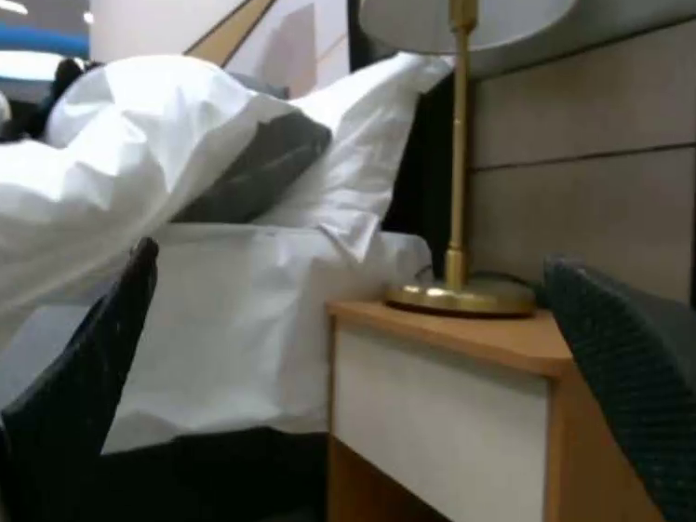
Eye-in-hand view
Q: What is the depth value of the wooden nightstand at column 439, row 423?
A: 20.1 inches
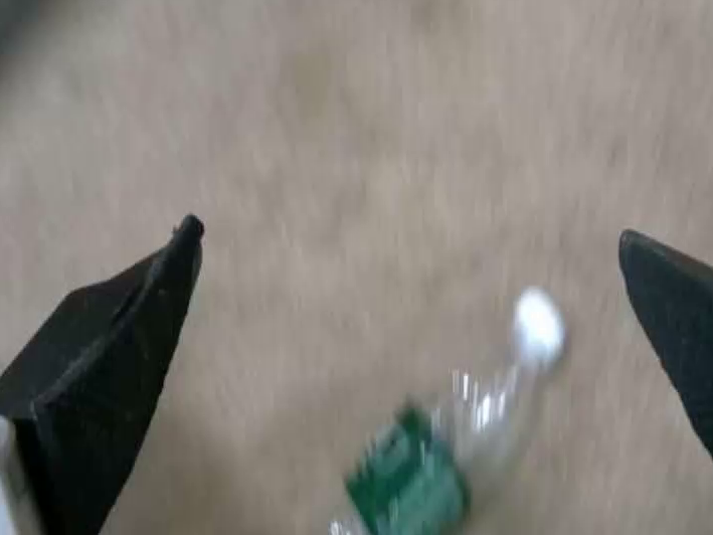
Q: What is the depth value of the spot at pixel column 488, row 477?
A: 9.7 inches
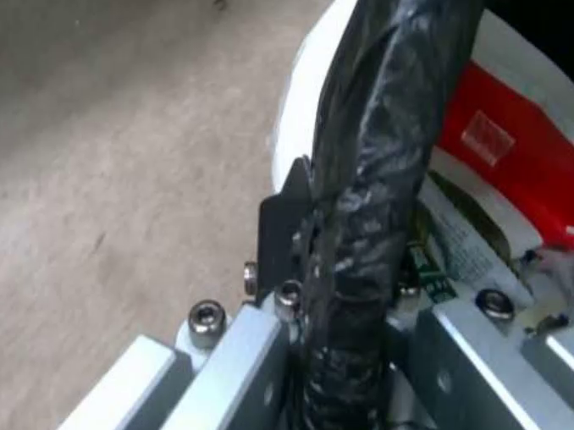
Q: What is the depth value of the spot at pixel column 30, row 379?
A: 16.3 inches
